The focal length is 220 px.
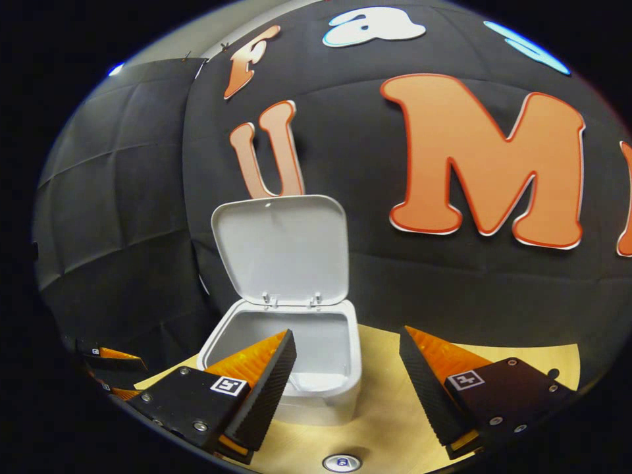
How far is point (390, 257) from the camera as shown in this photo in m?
0.386

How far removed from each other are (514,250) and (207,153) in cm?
79.6

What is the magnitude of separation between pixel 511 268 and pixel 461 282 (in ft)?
0.344

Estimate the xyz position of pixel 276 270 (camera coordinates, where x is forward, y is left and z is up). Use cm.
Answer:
(31.2, 6.0, -5.7)

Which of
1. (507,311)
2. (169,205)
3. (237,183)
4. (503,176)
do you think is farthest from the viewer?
(169,205)

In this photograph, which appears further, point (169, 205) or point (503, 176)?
point (169, 205)

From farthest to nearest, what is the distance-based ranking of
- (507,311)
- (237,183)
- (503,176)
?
(237,183), (507,311), (503,176)

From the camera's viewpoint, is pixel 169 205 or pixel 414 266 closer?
pixel 414 266

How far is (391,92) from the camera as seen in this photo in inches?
9.80

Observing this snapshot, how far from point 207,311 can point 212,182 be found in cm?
63.0

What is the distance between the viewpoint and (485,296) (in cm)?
29.5

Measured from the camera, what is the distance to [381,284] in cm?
42.8

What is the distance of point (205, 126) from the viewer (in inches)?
20.03

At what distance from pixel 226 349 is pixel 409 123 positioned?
47.6 centimetres

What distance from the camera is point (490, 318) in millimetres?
301

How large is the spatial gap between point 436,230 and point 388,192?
0.108 metres

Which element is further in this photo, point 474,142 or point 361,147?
point 361,147

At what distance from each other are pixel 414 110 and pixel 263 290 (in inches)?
15.98

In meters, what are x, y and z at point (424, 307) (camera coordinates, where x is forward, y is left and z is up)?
(0.395, -0.233, -0.176)

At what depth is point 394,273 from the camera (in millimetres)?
399

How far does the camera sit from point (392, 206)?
34.2 centimetres

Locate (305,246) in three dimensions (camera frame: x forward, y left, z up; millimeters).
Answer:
(292, 14, -15)

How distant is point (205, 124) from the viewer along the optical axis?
50.7 centimetres
